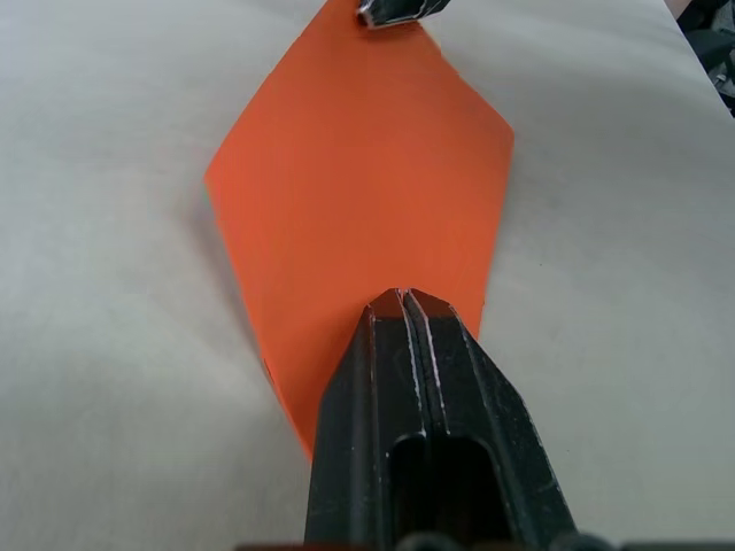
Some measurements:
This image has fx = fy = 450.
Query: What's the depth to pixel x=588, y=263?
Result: 12.7 cm
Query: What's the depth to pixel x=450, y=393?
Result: 6.3 cm
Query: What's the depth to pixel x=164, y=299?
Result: 9.5 cm
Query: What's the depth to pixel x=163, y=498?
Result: 7.4 cm
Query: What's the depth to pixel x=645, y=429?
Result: 9.7 cm
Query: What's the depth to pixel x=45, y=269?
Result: 9.5 cm
